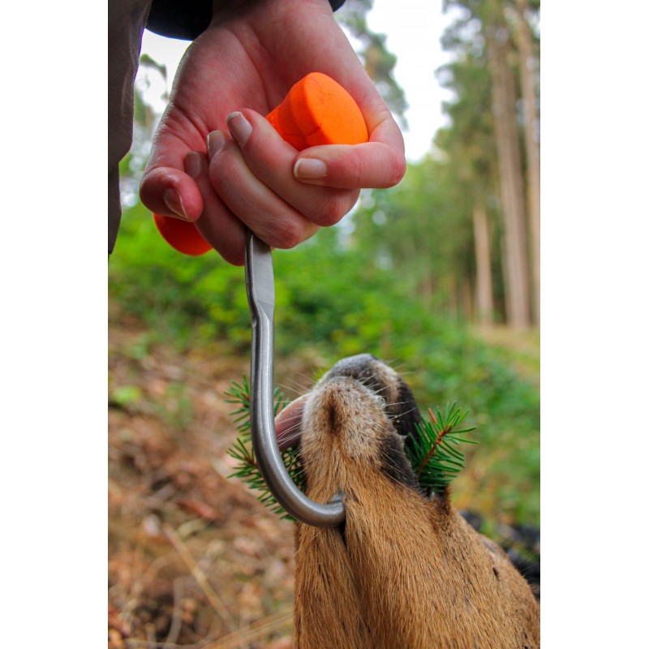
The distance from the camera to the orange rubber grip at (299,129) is 470 millimetres.
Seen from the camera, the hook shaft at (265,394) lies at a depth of 451 millimetres.
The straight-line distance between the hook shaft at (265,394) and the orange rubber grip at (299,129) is 137 millimetres.
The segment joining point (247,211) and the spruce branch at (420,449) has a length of 173 millimetres.
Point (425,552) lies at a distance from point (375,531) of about 38 millimetres.
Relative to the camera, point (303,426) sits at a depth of 516 millimetres.
